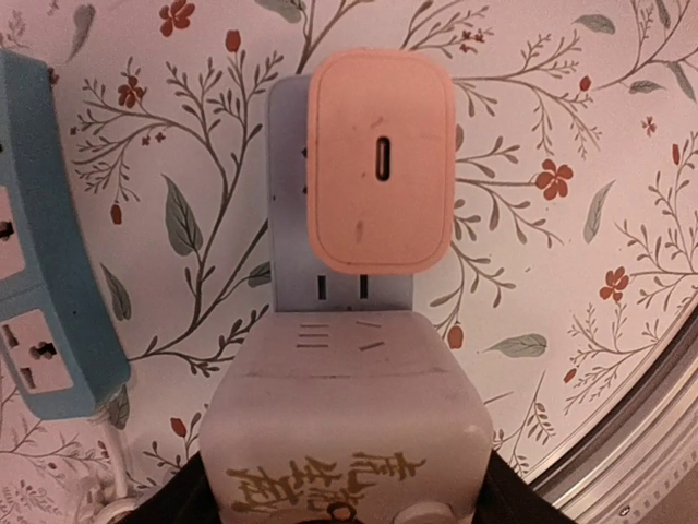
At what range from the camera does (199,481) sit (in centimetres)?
6.5

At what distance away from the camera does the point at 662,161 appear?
136 millimetres

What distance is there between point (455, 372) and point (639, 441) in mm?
218

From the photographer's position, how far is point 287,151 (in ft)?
0.339

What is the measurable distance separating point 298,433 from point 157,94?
13.2cm

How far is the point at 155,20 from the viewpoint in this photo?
0.117m

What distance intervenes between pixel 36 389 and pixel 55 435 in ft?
0.232

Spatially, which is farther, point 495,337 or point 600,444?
point 600,444

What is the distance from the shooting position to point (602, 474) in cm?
17.1

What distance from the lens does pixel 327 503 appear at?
6.1 centimetres

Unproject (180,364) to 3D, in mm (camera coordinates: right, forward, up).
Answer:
(-71, 145, -46)

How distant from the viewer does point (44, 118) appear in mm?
115

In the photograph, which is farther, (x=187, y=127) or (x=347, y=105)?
(x=187, y=127)

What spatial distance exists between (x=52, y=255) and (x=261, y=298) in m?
0.086

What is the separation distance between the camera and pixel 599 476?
17.2 cm

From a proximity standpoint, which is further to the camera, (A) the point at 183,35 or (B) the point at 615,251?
(B) the point at 615,251

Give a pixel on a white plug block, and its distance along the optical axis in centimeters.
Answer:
[344, 415], 6.0 centimeters

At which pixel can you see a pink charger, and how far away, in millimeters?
[382, 162], 66 millimeters

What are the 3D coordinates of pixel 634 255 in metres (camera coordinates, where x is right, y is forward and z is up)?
(0.141, 0.144, 0.000)

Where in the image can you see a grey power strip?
(289, 197)
